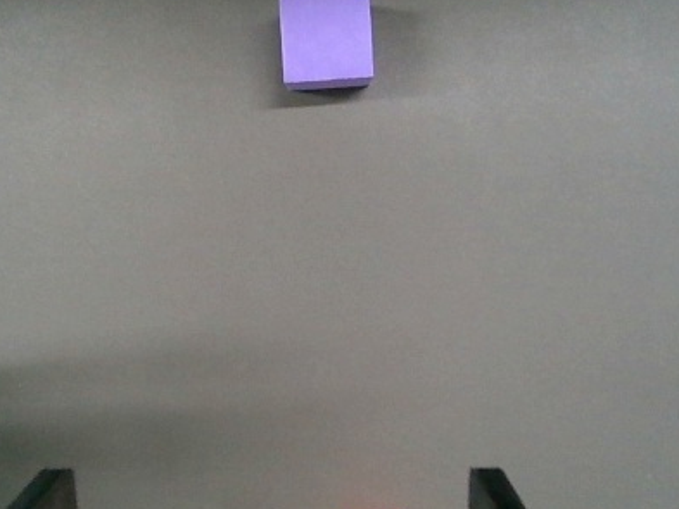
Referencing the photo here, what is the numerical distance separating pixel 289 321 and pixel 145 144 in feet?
0.591

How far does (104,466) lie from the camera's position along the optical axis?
0.555 m

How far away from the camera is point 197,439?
21.71 inches

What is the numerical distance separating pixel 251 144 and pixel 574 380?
320 mm

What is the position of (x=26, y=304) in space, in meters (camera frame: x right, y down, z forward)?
(-0.256, 0.041, 0.533)

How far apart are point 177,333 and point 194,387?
47 millimetres

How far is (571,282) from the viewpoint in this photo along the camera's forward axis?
53.5cm

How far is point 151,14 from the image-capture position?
1.644 ft

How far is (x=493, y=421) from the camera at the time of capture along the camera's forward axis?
55.1 cm

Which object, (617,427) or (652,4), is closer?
(652,4)

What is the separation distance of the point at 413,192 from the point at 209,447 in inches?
10.59

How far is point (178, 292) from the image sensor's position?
53.3 cm

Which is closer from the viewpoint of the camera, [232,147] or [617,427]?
[232,147]

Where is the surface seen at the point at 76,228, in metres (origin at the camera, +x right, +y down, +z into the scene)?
(-0.211, -0.021, 0.524)

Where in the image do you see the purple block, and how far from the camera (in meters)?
[325, 33], 0.455 meters

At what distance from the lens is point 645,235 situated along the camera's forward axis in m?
0.530

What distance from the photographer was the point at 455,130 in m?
0.517
